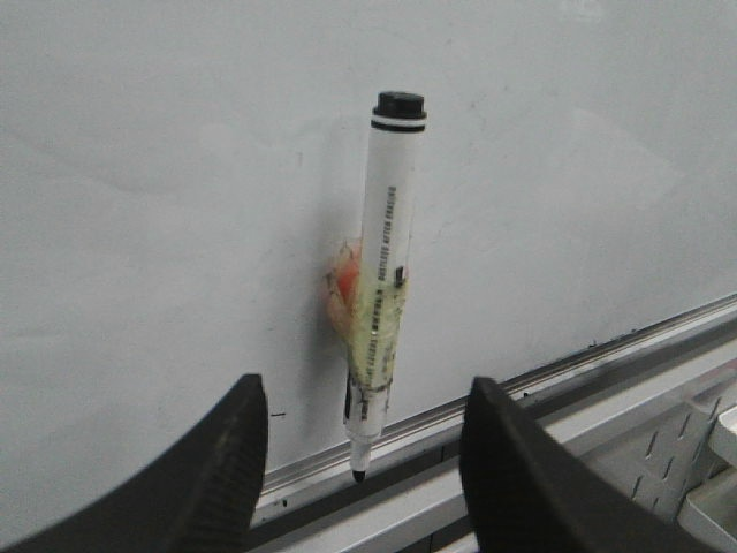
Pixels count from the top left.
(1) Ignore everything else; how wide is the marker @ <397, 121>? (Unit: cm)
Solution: about 1.5 centimeters
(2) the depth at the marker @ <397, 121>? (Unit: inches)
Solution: about 5.8 inches
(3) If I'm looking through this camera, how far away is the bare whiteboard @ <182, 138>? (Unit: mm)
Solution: about 145 millimeters
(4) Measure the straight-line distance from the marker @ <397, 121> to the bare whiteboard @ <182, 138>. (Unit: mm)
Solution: about 55 millimeters
